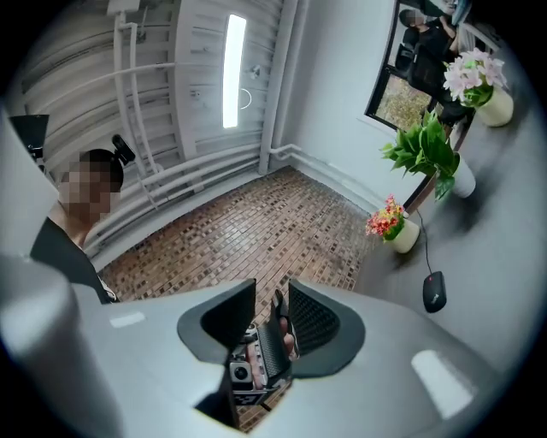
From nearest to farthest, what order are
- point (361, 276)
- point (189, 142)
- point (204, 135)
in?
point (361, 276)
point (189, 142)
point (204, 135)

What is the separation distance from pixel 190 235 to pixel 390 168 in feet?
8.76

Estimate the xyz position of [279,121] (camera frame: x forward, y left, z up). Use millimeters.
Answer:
(1652, -81, 1391)

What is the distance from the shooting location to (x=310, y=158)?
6.611ft

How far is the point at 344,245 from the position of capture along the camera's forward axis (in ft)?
4.72

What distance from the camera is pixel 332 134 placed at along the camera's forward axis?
1.69 metres

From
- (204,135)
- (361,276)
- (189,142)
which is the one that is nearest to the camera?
(361,276)

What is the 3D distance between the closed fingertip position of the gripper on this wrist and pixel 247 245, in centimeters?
120.5

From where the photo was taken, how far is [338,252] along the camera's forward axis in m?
1.36

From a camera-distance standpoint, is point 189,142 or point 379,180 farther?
point 379,180

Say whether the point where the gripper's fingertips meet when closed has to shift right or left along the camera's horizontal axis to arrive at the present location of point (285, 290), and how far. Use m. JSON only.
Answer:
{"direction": "right", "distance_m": 0.107}

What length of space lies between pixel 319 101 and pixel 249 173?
63.84 inches

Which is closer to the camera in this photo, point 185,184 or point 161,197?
point 161,197

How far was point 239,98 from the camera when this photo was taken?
4.717 feet

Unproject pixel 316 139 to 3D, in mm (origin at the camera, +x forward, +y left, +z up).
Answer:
(1886, -709, 1259)

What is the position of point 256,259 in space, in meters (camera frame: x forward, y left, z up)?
(1.179, 0.158, -0.409)

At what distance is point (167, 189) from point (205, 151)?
81.5cm

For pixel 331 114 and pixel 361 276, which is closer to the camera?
pixel 361 276

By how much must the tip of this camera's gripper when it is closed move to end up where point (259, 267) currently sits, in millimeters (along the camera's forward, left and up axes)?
(1029, 123, -415)

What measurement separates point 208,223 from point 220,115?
4.748 ft

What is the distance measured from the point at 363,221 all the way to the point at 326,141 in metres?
1.39

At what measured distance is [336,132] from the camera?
5.387 feet

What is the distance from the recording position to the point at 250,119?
181.5cm

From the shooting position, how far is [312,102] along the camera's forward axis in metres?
1.60

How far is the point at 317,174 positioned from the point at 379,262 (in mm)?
2024

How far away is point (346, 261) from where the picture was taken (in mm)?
1301

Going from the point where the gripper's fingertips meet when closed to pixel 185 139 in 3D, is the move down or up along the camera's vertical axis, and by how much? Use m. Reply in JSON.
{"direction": "up", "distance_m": 0.877}
